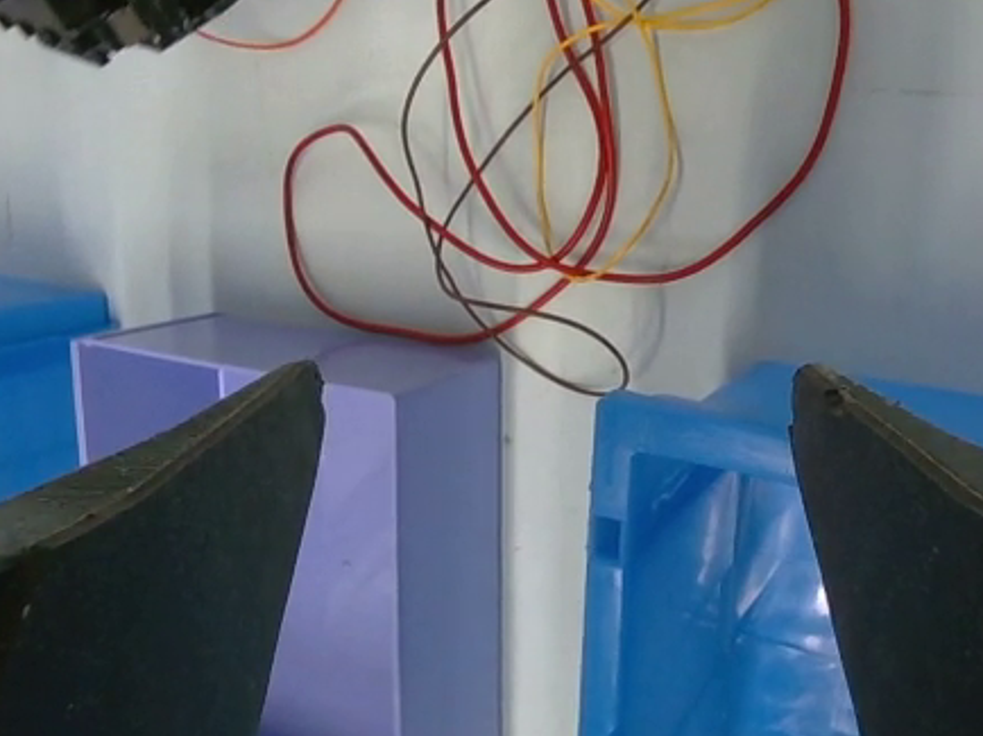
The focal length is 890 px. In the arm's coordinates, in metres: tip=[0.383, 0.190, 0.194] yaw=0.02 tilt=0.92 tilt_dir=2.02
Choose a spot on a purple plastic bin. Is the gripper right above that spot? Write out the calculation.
Purple plastic bin: at (422, 705)
Going straight down, the gripper lands at: (801, 292)
Error right in the picture ≈ -0.122 m
Error up in the picture ≈ -0.154 m
Picture right, in the arm's axes = (cos(yaw), sin(yaw)) = (cos(0.02), sin(0.02)) = (1.000, 0.020)
Picture up, in the arm's axes = (-sin(yaw), cos(yaw)) = (-0.020, 1.000)
Move = error right · picture right + error up · picture up = -0.122 · (1.000, 0.020) + (-0.154) · (-0.020, 1.000) = (-0.119, -0.156) m
Target = tip + move = (0.383, 0.190) + (-0.119, -0.156) = (0.264, 0.034) m
Distance to move = √((-0.119)² + (-0.156)²) = 0.196 m
Lined up (within 0.02 m)? 0.196 ≥ 0.02, so no
